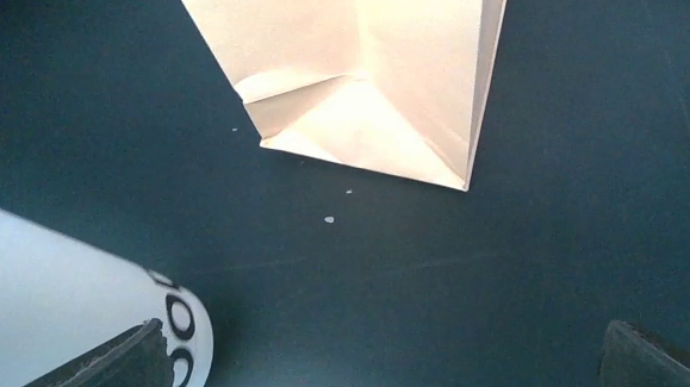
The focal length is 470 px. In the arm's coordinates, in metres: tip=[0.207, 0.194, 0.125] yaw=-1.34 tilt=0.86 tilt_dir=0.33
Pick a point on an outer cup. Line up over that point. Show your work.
Outer cup: pixel (68, 294)
Where the gripper would land: (415, 370)
Offset right in the image ≈ -0.092 m
Offset up in the image ≈ 0.018 m
Image right, in the arm's axes = (cos(yaw), sin(yaw)) = (cos(-1.34), sin(-1.34)) = (0.229, -0.973)
Image up, in the arm's axes = (-sin(yaw), cos(yaw)) = (0.973, 0.229)
Move = offset right × image right + offset up × image up = -0.092 × (0.229, -0.973) + 0.018 × (0.973, 0.229) = (-0.004, 0.094) m
Target = tip + move = (0.207, 0.194) + (-0.004, 0.094) = (0.203, 0.288) m
Distance to move = √((-0.004)² + 0.094²) = 0.094 m
Lined up already (within 0.02 m)? 0.094 ≥ 0.02, so no
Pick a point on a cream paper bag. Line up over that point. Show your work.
Cream paper bag: pixel (348, 17)
Where the gripper would land: (415, 370)
Offset right in the image ≈ -0.015 m
Offset up in the image ≈ 0.118 m
Image right, in the arm's axes = (cos(yaw), sin(yaw)) = (cos(-1.34), sin(-1.34)) = (0.229, -0.973)
Image up, in the arm's axes = (-sin(yaw), cos(yaw)) = (0.973, 0.229)
Move = offset right × image right + offset up × image up = -0.015 × (0.229, -0.973) + 0.118 × (0.973, 0.229) = (0.111, 0.042) m
Target = tip + move = (0.207, 0.194) + (0.111, 0.042) = (0.318, 0.236) m
Distance to move = √(0.111² + 0.042²) = 0.119 m
Lined up already (within 0.02 m)? 0.119 ≥ 0.02, so no
